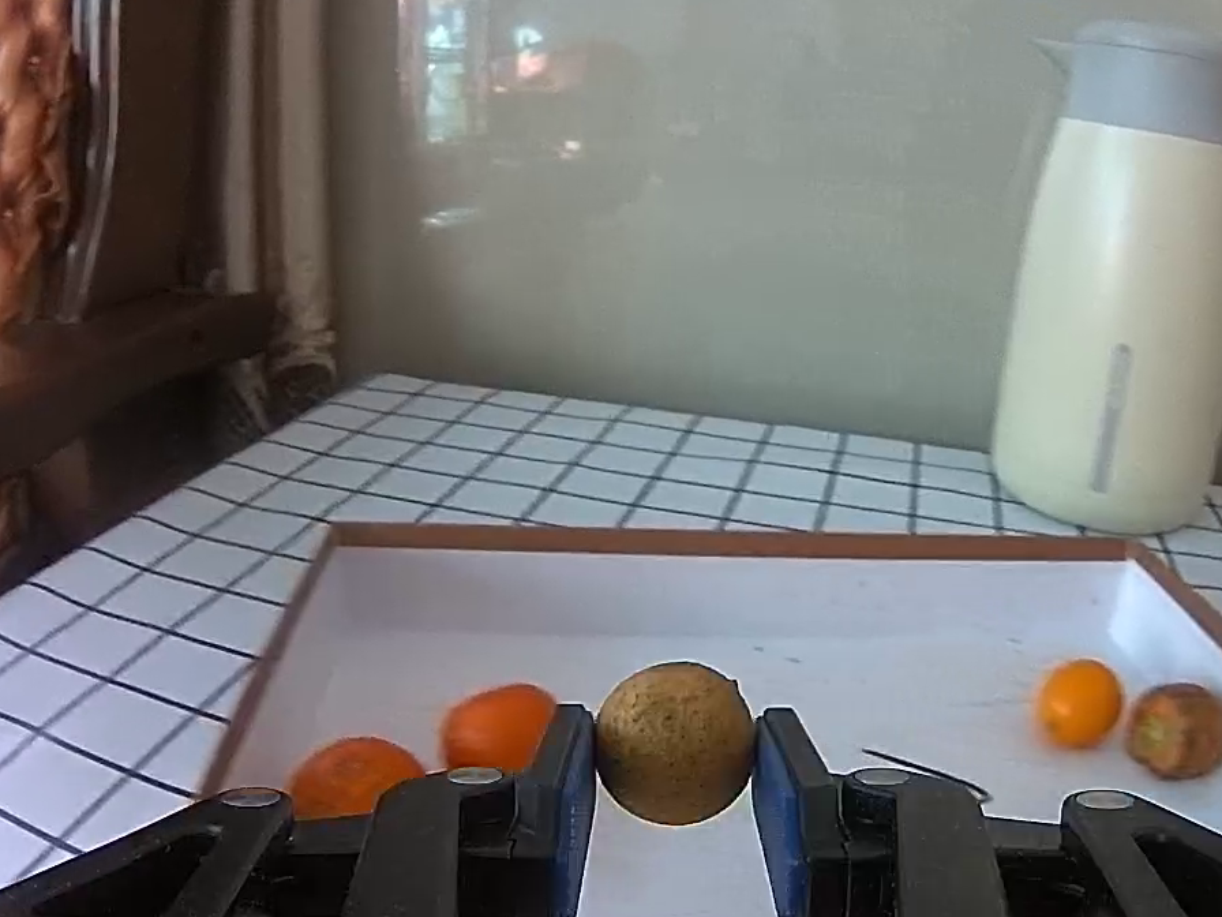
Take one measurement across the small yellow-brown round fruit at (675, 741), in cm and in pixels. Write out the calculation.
True size ≈ 2.3 cm
Endpoints: (675, 663), (675, 824)
Size in the image = 824 − 663 = 161 px
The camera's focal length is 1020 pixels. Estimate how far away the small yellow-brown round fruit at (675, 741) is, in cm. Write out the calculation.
Depth = focal length × true size / size in the image = 1020 × 2.3 / 161 = 14.6 cm
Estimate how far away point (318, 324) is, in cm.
72.7
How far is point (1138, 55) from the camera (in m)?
0.450
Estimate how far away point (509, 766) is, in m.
0.286
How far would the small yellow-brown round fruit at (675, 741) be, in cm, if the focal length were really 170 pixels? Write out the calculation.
Depth = focal length × true size / size in the image = 170 × 2.3 / 161 = 2.4 cm
